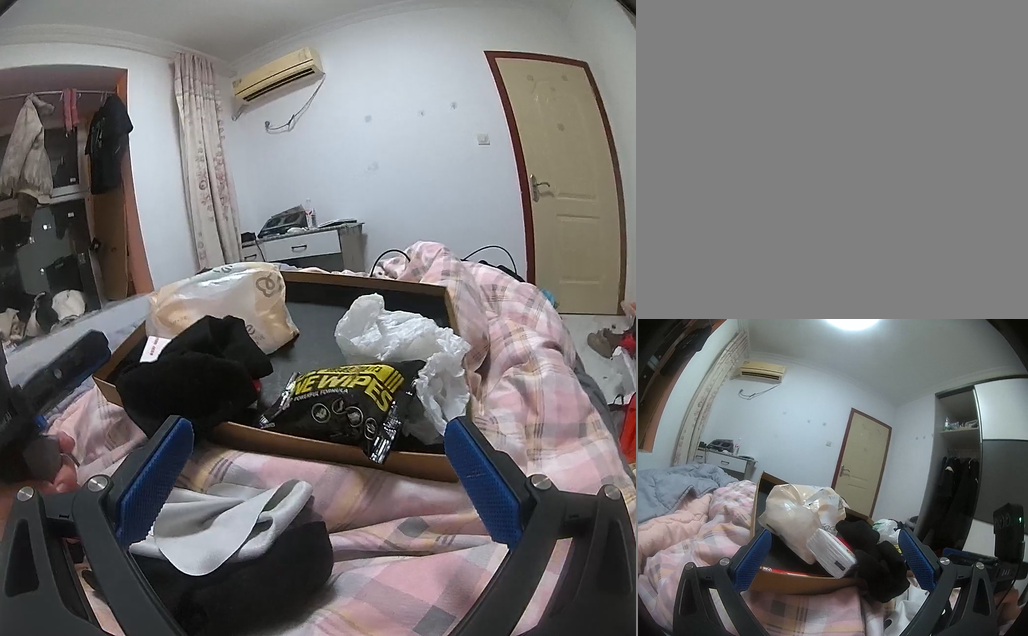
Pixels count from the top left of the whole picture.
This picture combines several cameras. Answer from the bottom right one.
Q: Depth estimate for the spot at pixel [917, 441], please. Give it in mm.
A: Approximately 1990 mm.
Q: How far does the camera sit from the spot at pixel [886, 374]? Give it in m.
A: Approximately 1.869 m.
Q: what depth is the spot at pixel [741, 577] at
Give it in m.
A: Approximately 0.060 m.
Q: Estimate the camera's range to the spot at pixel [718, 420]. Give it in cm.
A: Approximately 162.4 cm.
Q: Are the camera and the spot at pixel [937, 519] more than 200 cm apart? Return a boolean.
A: False
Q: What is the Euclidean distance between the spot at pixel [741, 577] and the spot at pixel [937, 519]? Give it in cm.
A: Approximately 144.0 cm.
